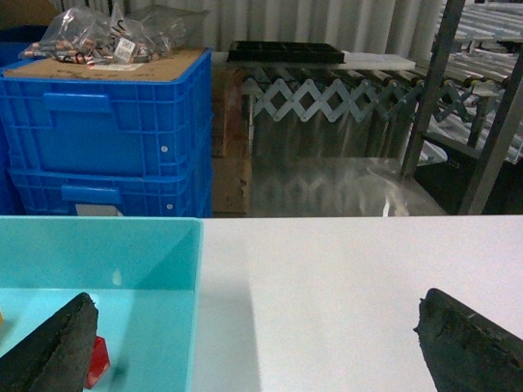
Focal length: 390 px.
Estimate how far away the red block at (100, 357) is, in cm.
37.3
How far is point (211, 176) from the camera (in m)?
1.021
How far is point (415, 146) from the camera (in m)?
1.346
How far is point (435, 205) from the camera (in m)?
1.245
